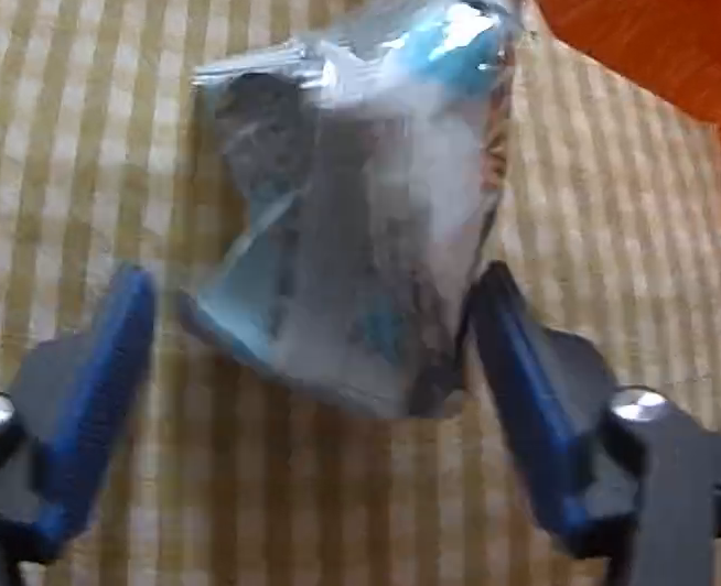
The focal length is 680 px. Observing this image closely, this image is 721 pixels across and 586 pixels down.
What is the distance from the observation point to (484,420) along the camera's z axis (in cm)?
14.5

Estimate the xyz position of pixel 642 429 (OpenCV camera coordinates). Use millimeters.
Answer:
(35, 19, 80)

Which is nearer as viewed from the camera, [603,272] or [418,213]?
[418,213]

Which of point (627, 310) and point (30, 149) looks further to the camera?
point (627, 310)

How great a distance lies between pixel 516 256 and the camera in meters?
0.159

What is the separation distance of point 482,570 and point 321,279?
78 millimetres

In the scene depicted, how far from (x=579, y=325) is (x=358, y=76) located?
0.307 ft

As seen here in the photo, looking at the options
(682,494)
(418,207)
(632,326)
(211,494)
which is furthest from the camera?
(632,326)

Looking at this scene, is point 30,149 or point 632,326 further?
point 632,326

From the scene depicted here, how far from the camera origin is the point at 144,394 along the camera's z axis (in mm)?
122

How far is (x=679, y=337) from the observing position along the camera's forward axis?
0.171m

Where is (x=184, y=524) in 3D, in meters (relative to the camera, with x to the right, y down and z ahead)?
(-0.031, 0.045, 0.119)

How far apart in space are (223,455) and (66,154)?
0.220 feet

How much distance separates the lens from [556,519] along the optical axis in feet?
0.258

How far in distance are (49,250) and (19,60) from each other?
1.74 inches

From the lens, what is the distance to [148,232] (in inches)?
5.10

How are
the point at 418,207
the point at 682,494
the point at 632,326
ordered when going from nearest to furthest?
the point at 682,494 < the point at 418,207 < the point at 632,326

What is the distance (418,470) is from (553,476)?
5.9 cm

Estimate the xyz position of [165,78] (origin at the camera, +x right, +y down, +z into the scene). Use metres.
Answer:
(-0.043, -0.046, 0.139)

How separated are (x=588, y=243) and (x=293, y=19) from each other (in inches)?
3.70

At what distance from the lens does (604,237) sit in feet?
0.561

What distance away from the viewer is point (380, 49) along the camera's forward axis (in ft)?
0.319

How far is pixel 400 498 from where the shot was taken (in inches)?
5.29
